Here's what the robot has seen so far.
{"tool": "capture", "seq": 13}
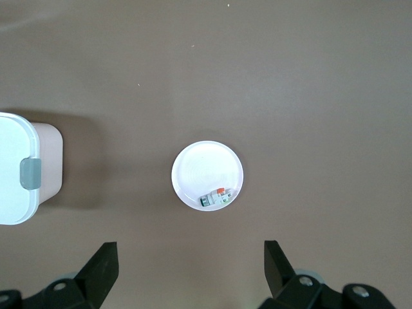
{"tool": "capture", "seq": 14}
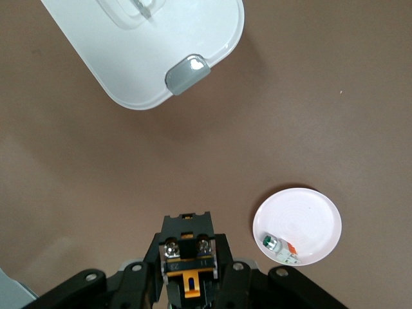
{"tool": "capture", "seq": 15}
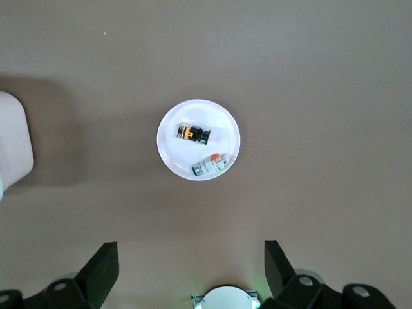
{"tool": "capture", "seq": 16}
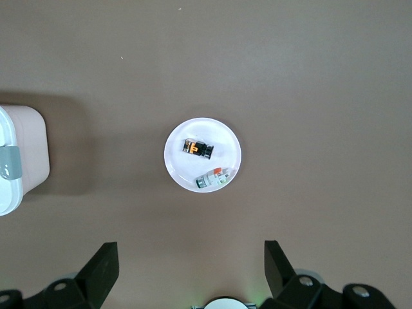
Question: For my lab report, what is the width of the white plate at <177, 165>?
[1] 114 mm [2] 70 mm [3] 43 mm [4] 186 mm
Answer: [4]

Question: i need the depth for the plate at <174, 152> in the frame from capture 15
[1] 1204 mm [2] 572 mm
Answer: [2]

